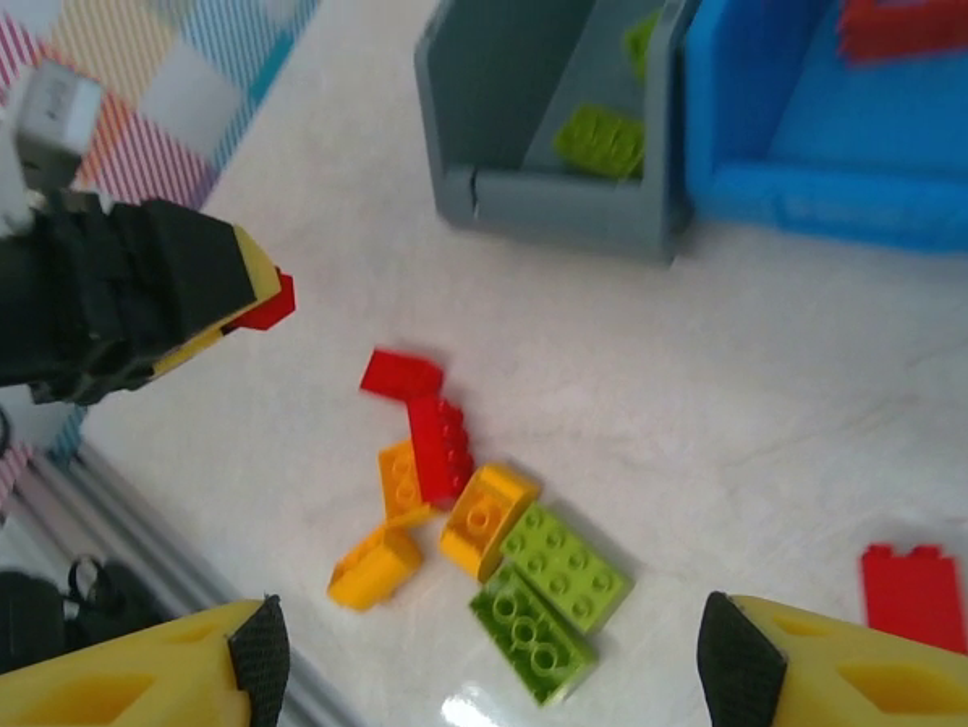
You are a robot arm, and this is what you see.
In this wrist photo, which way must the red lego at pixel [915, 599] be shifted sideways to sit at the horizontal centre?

left

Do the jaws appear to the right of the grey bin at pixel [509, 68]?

nope

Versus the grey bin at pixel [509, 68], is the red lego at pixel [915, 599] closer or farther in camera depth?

closer

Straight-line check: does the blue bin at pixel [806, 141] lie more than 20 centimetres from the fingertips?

yep

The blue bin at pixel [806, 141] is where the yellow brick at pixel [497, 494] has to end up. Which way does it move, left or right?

right

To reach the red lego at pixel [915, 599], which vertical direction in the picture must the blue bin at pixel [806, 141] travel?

down

